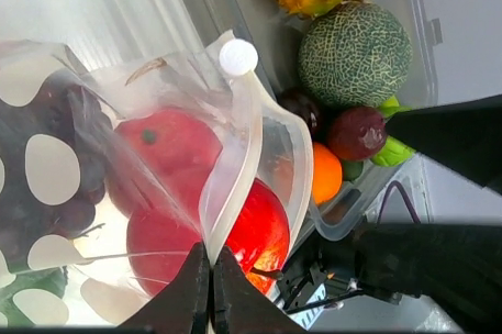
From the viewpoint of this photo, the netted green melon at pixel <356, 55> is 43 centimetres away.
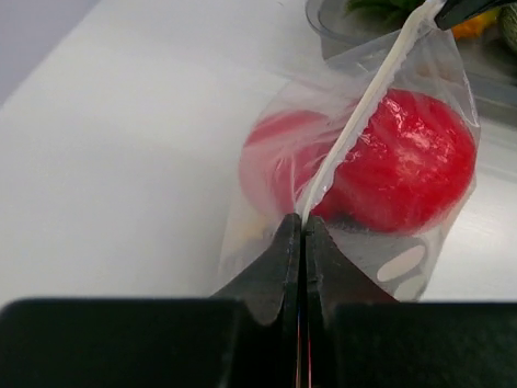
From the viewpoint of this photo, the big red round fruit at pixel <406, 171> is 21 centimetres away.
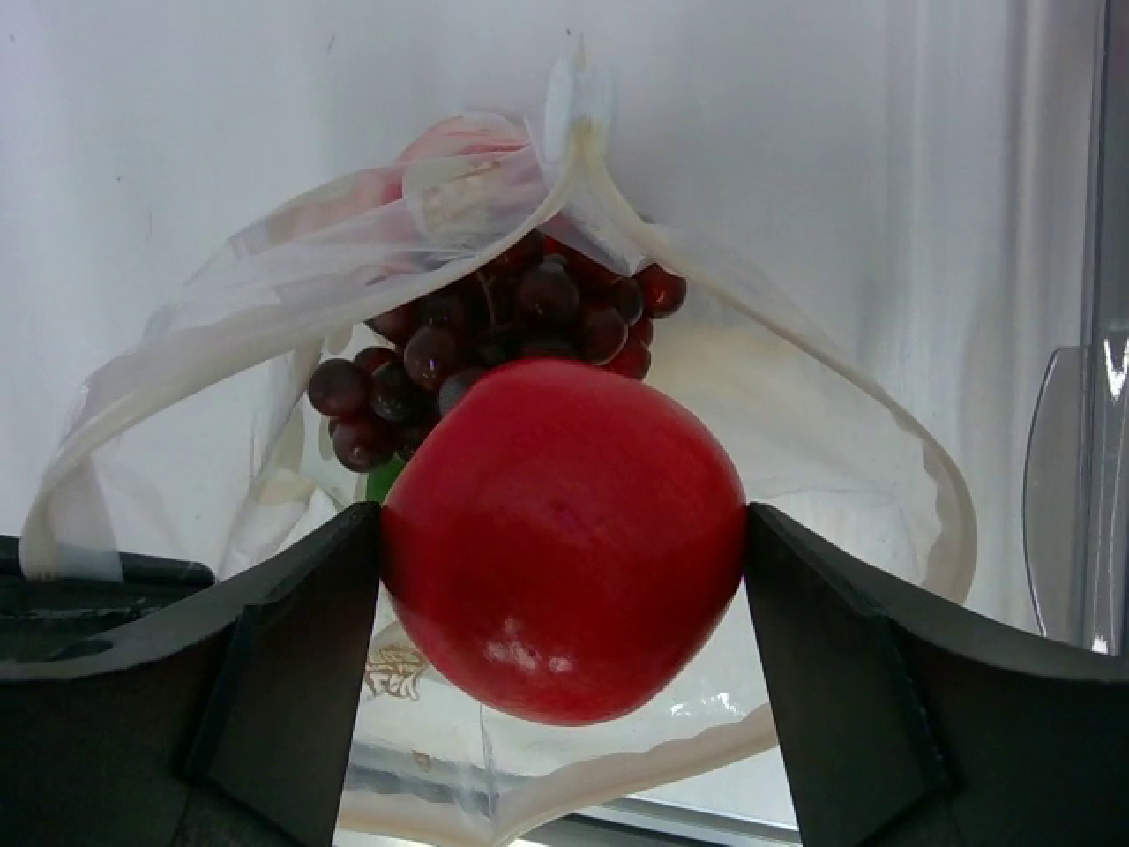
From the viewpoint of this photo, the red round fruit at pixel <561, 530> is 12 centimetres away.
